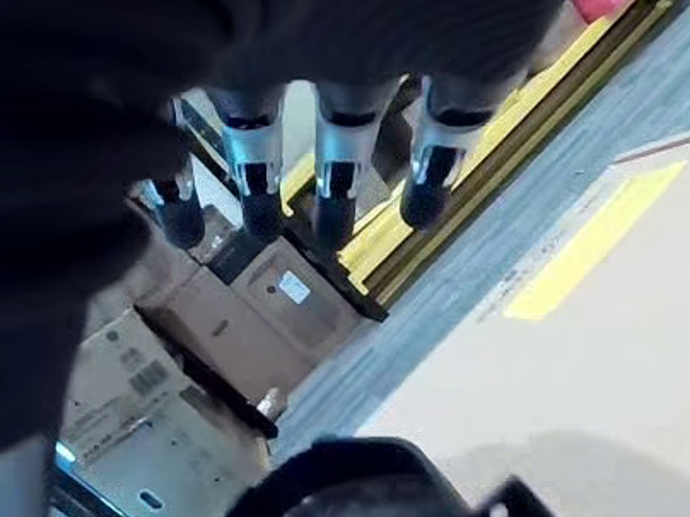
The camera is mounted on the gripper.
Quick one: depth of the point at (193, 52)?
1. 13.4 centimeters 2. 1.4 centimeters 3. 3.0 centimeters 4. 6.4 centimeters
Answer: 4
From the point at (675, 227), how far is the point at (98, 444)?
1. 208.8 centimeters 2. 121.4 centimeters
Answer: 2
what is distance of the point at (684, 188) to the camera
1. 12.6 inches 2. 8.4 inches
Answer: 1
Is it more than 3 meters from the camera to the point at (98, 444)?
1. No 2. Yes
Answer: 1
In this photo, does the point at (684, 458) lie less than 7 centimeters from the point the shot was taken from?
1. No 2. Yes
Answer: 1
